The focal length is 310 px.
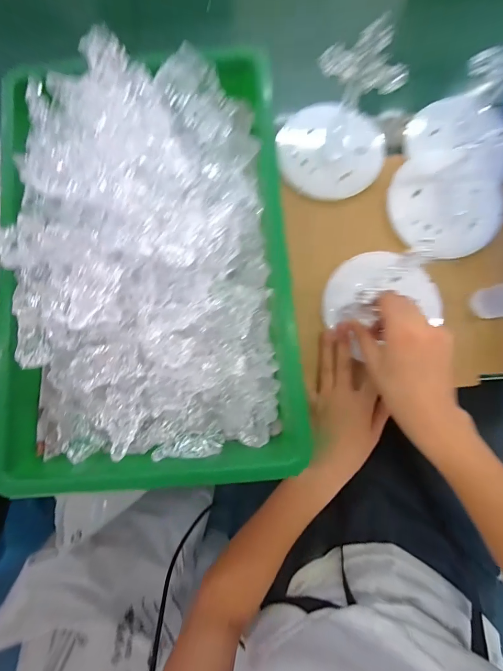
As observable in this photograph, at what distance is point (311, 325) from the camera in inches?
15.11

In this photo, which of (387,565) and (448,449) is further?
(387,565)

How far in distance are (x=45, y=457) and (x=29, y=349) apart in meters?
0.109

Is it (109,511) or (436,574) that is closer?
(436,574)

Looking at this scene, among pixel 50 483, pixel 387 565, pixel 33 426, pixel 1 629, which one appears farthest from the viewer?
pixel 1 629

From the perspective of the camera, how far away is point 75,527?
1.782 feet

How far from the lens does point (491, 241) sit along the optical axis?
15.40 inches

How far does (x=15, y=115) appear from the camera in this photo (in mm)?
285

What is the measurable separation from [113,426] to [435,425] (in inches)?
10.69

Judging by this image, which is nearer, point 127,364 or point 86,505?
point 127,364

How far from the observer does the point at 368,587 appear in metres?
0.380

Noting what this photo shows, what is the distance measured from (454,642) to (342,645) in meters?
0.130

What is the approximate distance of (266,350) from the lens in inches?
12.77

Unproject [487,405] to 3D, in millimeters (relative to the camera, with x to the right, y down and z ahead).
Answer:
(377, 109, 553)

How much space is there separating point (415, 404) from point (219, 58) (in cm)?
37.5

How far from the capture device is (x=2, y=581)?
0.594m

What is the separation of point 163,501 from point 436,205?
851 millimetres

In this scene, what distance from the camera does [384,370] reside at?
0.946 feet

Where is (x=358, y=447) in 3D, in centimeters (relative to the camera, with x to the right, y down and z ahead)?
(10.7, 11.2, 34.3)

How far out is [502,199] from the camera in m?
0.383

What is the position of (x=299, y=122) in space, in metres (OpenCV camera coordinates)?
(0.059, -0.270, 0.384)

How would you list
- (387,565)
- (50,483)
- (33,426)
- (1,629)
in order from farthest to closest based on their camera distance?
(1,629) > (387,565) > (33,426) > (50,483)

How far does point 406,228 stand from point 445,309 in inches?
4.17
